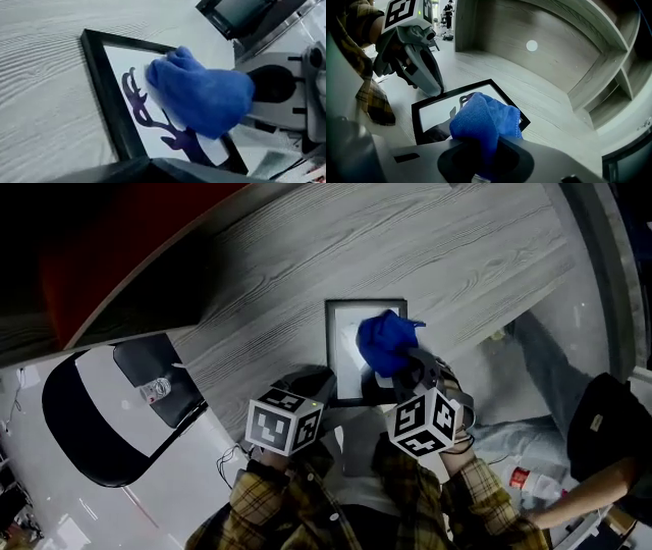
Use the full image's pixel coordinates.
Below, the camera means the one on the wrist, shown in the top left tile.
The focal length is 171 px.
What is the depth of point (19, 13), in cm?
13.2
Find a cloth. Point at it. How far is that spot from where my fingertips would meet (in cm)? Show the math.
Where the fingertips would meet: pixel (162, 157), depth ≈ 11.0 cm
Cloth: pixel (196, 89), depth ≈ 15.1 cm
Forward = object depth - fingertip depth = 15.1 - 11.0 = 4.1 cm
Right of the fingertips ≈ 3.4 cm
Down from the fingertips ≈ -4.4 cm
Straight-line distance = sqrt(forward^2 + right^2 + down^2) = sqrt(4.1^2 + 3.4^2 + (-4.4)^2) = 6.9 cm
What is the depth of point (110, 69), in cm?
14.6
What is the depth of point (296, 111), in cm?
13.0
